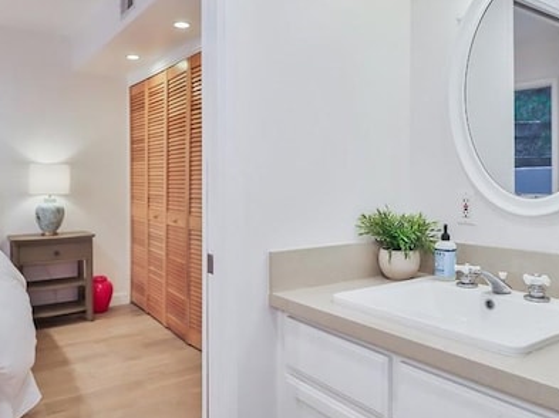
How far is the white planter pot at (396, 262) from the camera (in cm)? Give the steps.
Edge pixels: (377, 262), (421, 262)
Physical size ~ 16.1 cm
Size in the image = 421 - 377 = 44 px
Focal length ~ 460 px
Depth = focal length * physical size / size in the image = 460 * 16.1 / 44 = 168.3 cm
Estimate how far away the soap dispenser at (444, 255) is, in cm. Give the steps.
Edge pixels: (445, 223), (445, 279)
Physical size ~ 20.7 cm
Size in the image = 279 - 223 = 56 px
Depth = focal length * physical size / size in the image = 460 * 20.7 / 56 = 170.0 cm
